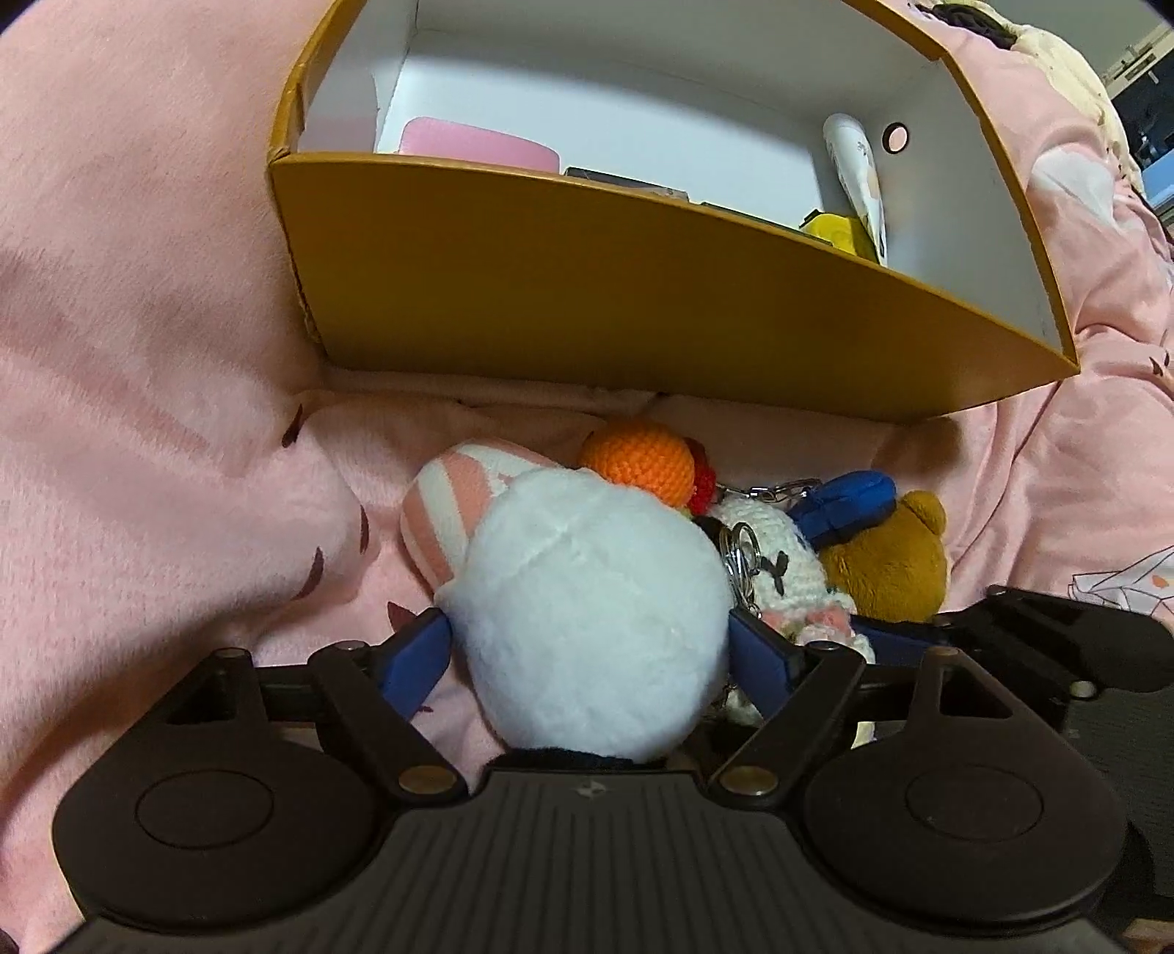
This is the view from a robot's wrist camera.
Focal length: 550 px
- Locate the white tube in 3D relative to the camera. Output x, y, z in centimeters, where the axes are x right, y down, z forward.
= (15.4, -17.6, 24.5)
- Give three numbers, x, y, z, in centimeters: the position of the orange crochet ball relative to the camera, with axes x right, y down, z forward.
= (1.7, -0.9, 17.6)
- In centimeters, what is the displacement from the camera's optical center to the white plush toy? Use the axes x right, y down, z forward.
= (0.2, 2.8, 11.3)
